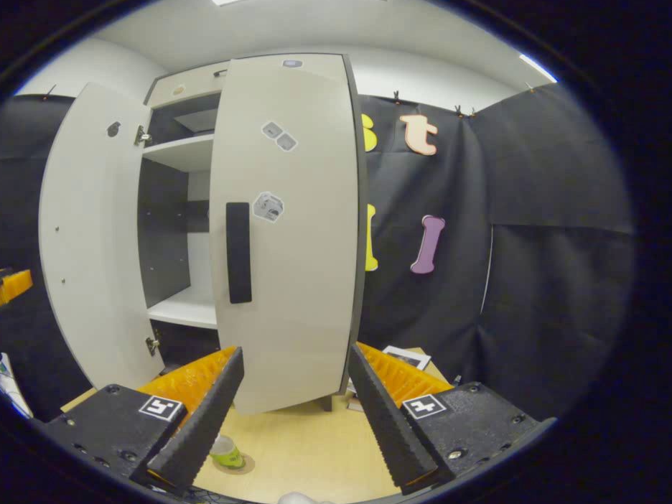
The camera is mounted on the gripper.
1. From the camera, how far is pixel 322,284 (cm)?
Roughly 39.0 centimeters.
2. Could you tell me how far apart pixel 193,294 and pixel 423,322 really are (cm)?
Roughly 102.3 centimeters.
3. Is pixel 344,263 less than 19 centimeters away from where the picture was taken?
No.
